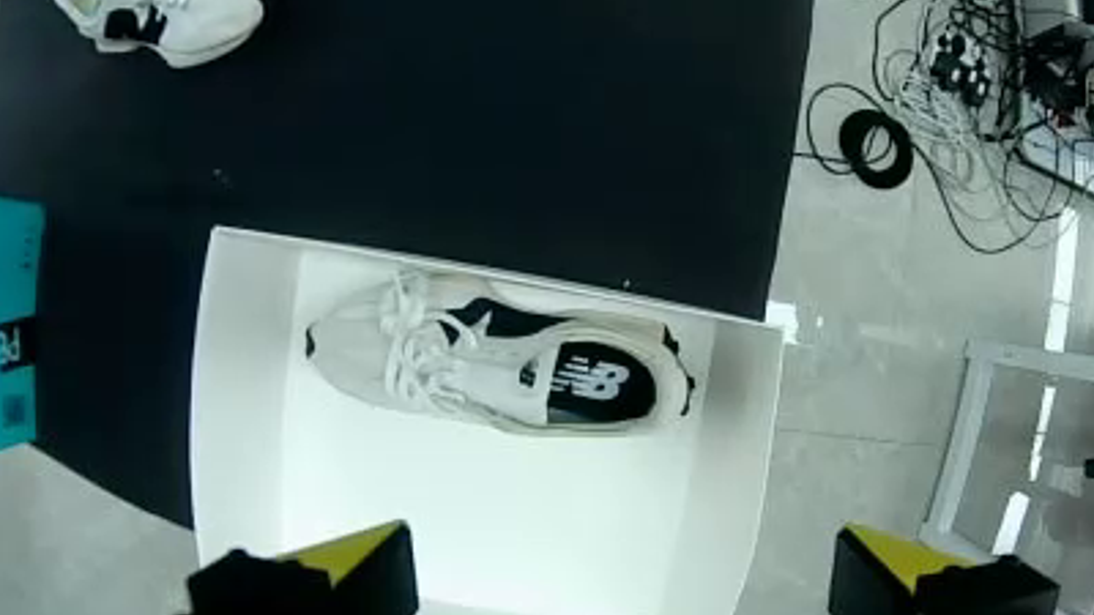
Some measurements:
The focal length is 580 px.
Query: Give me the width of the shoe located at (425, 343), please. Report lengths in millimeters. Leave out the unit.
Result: 84
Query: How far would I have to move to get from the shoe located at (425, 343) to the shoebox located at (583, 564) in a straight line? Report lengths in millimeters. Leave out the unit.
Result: 244
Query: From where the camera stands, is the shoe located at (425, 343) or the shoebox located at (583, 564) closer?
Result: shoe
